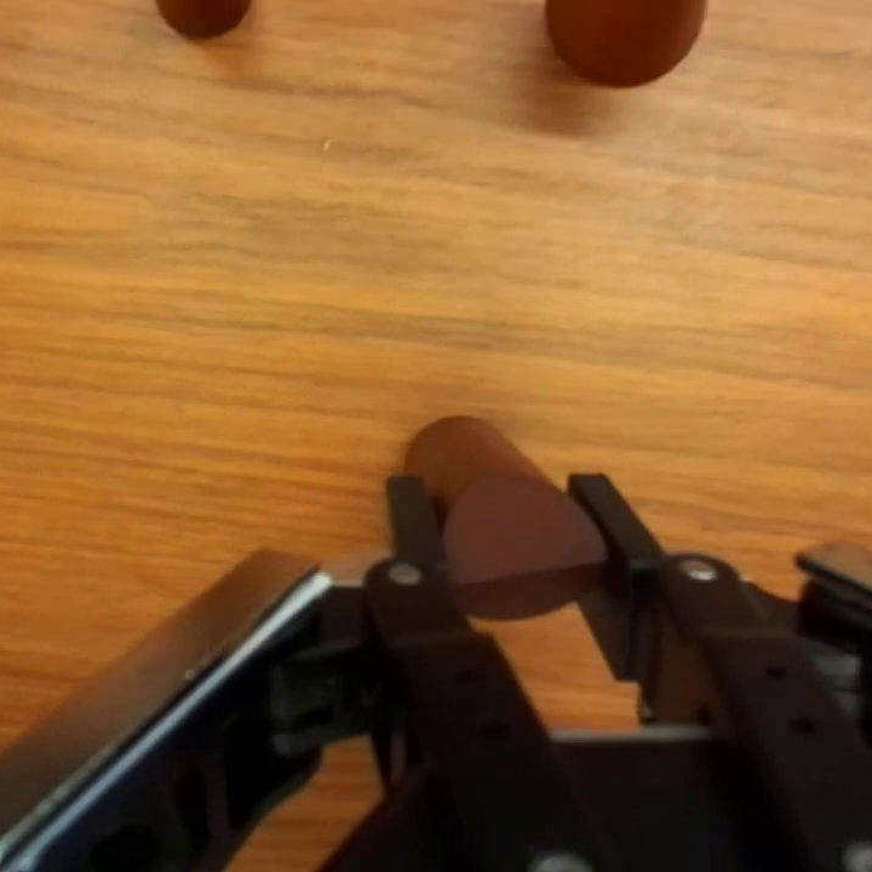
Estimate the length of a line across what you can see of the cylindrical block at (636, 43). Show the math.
Actual size ~ 3.4 cm
Opposite edges: (552, 43), (693, 43)
Size in the image = 693 - 552 = 141 px
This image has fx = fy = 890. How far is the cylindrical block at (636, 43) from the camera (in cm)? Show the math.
Depth = focal length * actual size / size in the image = 890 * 3.4 / 141 = 21.5 cm
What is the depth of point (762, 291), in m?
0.23
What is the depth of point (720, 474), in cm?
23.3
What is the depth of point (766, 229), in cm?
23.1
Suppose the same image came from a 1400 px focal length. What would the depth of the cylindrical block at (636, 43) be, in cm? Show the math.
Depth = focal length * actual size / size in the image = 1400 * 3.4 / 141 = 33.8 cm
